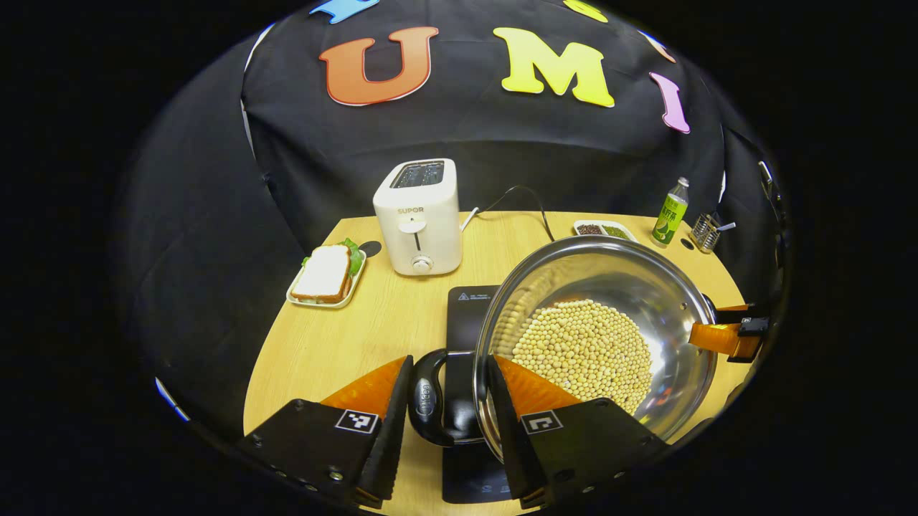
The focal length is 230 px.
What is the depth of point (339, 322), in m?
0.287
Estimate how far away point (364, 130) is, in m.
0.430
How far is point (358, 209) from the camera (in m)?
0.564
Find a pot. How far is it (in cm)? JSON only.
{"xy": [597, 267], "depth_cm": 20.2}
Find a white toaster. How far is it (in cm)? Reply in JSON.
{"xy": [416, 199], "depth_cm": 26.9}
